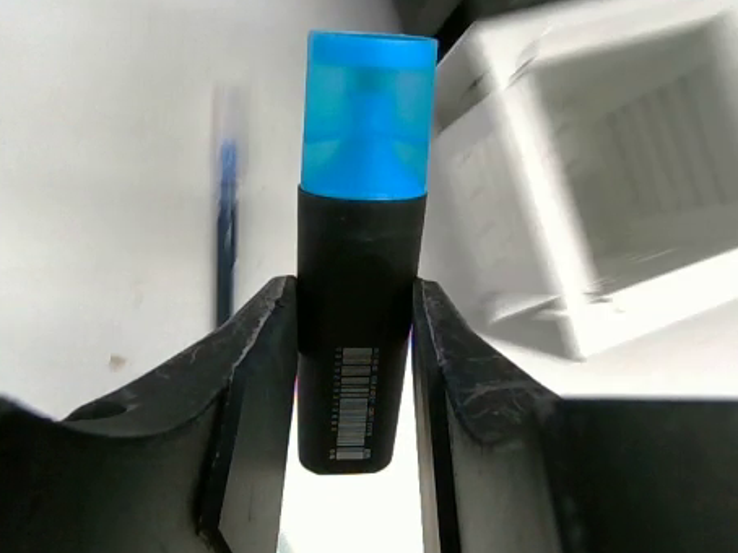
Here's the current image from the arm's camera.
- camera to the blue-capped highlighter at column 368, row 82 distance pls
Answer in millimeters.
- approximately 121 mm
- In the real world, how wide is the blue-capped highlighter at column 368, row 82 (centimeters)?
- approximately 2.6 cm
